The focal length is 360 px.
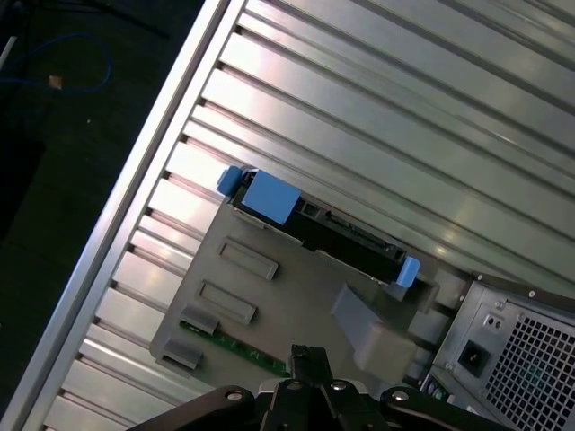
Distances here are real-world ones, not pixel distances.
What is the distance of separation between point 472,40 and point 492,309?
26.1cm

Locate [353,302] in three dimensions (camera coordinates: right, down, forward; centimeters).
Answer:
(5.4, 6.7, 29.1)

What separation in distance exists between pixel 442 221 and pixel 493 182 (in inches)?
2.55

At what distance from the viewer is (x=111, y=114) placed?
1.171 metres

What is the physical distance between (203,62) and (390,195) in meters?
0.224

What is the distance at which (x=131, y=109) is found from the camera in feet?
3.844

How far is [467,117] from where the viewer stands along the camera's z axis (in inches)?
13.79

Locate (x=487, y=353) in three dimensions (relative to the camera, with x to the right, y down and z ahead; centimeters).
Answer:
(17.2, 11.5, 30.4)

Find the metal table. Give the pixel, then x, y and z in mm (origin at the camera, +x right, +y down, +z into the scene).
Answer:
[386,91], at (97, -127, 349)

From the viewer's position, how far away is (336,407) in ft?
0.320

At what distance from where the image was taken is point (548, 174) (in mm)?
353

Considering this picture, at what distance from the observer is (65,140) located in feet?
3.829

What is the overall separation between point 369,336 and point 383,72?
0.259m

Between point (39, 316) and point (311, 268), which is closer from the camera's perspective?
point (311, 268)

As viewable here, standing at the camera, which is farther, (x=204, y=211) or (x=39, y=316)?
(x=39, y=316)

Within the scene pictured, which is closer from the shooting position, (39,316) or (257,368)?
(257,368)

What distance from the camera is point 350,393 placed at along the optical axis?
0.106 m

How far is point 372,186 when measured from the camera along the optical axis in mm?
350
